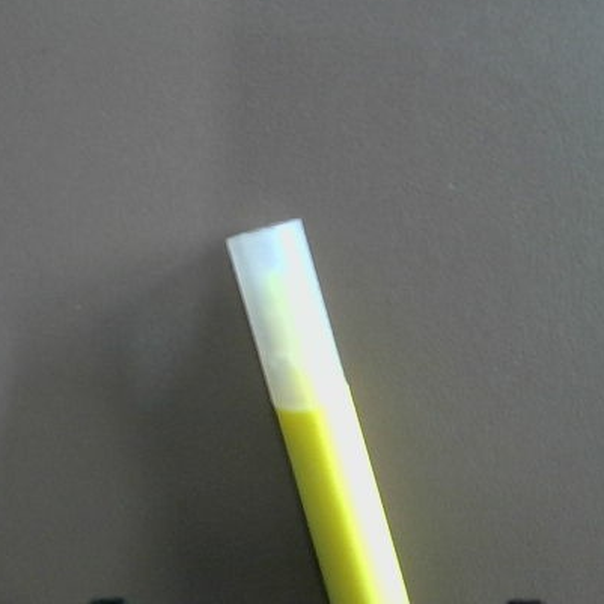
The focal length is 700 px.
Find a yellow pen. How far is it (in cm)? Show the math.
Location: (314, 408)
Edges: (282, 431), (356, 409)
Size in the image = √((356 - 282)² + (431 - 409)²) = 77 px
True size ≈ 1.5 cm
Distance = focal length × true size / size in the image = 700 × 1.5 / 77 = 13.6 cm
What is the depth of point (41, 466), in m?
0.148
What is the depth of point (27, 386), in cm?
14.7
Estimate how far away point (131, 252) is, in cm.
14.6
